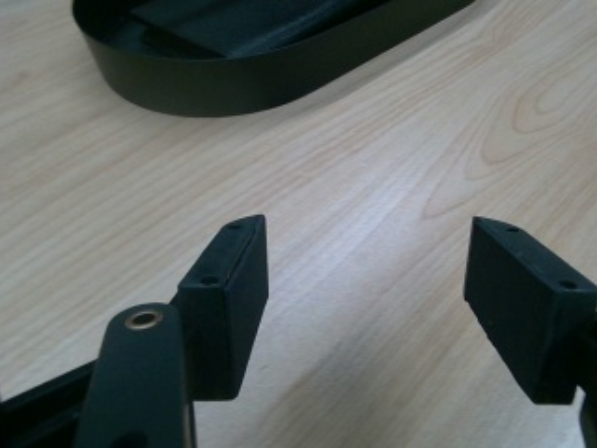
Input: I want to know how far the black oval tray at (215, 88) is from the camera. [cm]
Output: roughly 19.3 cm
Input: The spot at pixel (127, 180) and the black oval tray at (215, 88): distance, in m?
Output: roughly 0.058 m
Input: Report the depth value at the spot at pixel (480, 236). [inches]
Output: roughly 3.5 in
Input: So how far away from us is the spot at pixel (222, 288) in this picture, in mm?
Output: roughly 71 mm
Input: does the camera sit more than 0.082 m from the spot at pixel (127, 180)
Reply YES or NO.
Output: YES
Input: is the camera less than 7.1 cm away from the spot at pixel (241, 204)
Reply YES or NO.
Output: NO
